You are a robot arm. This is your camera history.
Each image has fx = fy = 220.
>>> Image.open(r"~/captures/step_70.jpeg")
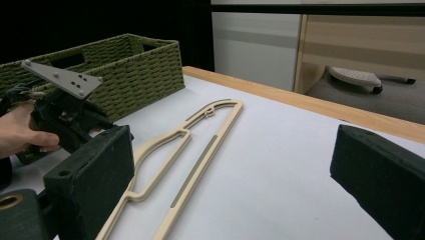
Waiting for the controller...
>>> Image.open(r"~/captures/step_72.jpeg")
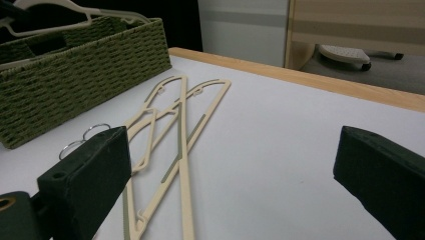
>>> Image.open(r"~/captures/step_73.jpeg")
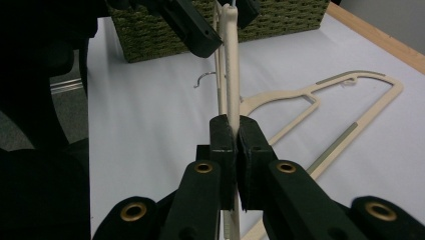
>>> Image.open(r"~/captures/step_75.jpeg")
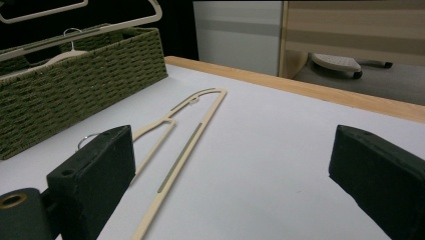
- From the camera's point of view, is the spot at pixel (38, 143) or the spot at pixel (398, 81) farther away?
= spot at pixel (398, 81)
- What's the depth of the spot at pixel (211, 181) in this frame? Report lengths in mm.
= 283
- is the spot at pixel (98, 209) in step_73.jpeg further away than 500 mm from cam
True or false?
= false
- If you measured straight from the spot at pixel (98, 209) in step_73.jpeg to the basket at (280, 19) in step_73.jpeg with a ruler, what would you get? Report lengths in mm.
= 392
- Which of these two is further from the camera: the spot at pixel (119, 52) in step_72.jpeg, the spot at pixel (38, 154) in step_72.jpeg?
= spot at pixel (119, 52) in step_72.jpeg
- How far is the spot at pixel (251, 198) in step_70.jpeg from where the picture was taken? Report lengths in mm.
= 279
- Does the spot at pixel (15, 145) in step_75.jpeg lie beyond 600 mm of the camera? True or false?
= false
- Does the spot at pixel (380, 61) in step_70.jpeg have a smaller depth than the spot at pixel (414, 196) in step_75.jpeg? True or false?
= false
